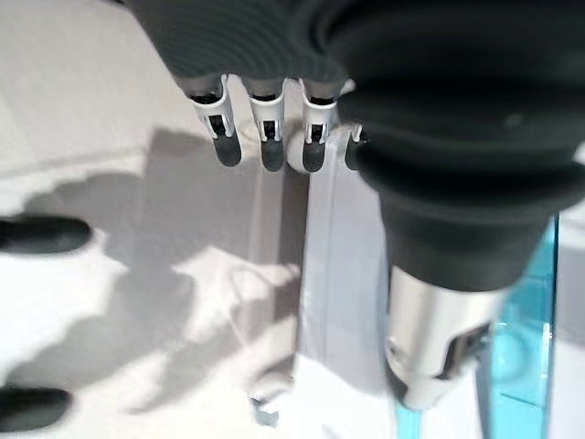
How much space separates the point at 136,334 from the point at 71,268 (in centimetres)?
16.9

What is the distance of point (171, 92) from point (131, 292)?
42.2 cm

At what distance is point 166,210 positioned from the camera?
590mm

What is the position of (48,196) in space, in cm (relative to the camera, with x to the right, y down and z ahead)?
(-41.6, -7.7, 49.5)

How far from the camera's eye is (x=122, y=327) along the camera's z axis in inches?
21.52

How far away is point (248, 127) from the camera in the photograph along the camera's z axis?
0.686m

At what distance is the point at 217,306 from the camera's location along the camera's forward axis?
64.0cm

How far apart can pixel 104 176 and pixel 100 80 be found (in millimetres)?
179

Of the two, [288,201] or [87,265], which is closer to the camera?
[87,265]

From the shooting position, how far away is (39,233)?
47.7 centimetres

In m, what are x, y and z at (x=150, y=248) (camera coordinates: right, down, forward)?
(-0.280, 0.015, 0.574)

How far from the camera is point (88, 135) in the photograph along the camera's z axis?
525mm

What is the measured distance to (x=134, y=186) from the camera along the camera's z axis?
56.2 cm

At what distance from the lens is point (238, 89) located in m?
0.682

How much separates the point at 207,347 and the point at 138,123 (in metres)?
0.492

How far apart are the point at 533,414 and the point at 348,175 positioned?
35.1 cm

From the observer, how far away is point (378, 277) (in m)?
0.369

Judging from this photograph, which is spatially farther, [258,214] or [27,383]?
[258,214]

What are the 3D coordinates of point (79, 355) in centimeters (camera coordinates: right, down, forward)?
(-37.5, 20.7, 51.1)

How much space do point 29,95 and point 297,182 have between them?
0.537 metres
